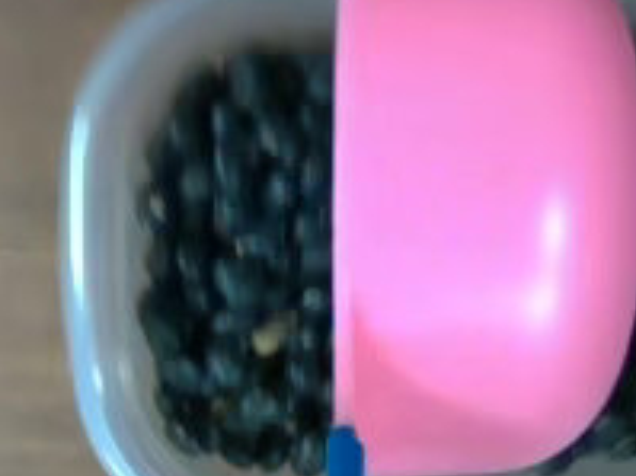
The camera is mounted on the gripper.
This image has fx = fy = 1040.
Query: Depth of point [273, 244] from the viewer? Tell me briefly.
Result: Roughly 212 millimeters from the viewpoint.
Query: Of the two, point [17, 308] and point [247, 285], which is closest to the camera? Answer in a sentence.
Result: Point [247, 285] is in front.
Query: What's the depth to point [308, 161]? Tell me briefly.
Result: Maybe 212 millimeters.
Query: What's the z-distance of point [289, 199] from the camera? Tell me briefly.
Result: Roughly 212 millimeters.
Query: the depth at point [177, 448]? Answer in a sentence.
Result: The camera is 206 millimeters from point [177, 448].
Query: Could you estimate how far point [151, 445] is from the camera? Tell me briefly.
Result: 200 millimeters.
